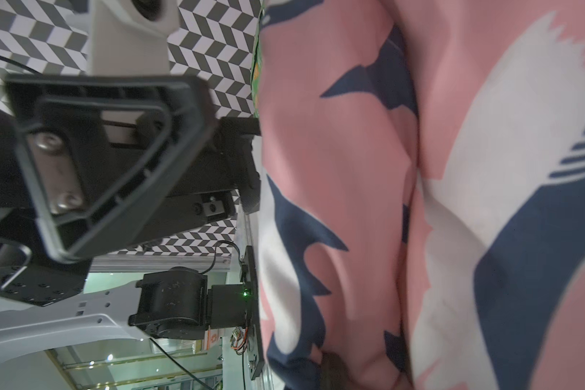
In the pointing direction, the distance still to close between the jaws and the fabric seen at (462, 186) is 0.8 centimetres.
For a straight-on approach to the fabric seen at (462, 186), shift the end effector 4.8 centimetres to the right and 6.3 centimetres up.
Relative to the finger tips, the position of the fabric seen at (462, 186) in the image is higher.
